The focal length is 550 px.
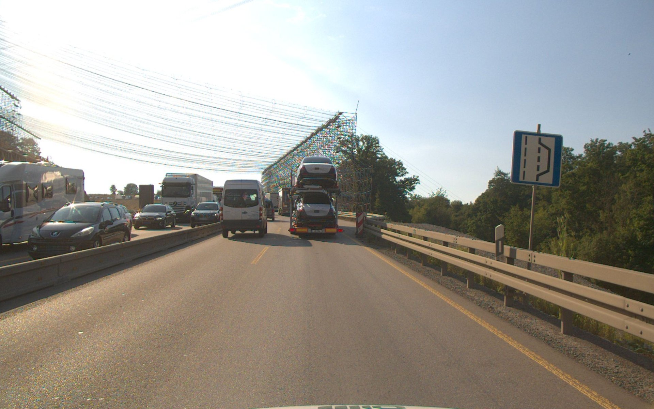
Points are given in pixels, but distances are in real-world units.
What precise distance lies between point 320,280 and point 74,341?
5.85 meters

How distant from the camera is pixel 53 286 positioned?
396 inches

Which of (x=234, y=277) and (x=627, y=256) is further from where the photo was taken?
(x=627, y=256)

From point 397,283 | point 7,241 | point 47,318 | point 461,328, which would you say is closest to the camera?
point 461,328

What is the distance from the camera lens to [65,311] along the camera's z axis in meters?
8.08

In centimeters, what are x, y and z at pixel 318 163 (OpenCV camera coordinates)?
(-66, -169, 2559)

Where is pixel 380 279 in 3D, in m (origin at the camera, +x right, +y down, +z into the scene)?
(1.03, 1.59, 11.77)

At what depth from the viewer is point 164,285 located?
10.7 m

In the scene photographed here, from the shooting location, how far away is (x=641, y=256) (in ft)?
219

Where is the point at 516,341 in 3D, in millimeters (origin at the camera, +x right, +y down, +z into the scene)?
(2115, 1538, 6329)

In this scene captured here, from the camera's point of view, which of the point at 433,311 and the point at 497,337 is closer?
the point at 497,337

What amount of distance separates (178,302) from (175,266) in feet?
17.5

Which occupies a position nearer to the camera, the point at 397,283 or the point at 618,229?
the point at 397,283

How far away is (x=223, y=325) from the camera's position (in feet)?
23.3

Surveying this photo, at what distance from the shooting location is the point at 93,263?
40.1 ft

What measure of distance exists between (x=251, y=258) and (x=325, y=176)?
972 centimetres

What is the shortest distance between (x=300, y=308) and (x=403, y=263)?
694 centimetres

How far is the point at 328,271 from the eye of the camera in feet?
42.7

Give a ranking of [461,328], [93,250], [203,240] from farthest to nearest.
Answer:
[203,240] → [93,250] → [461,328]

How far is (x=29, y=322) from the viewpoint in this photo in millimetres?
7182

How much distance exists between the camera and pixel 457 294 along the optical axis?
9.75m

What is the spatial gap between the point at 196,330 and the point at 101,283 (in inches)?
199

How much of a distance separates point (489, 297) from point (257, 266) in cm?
633
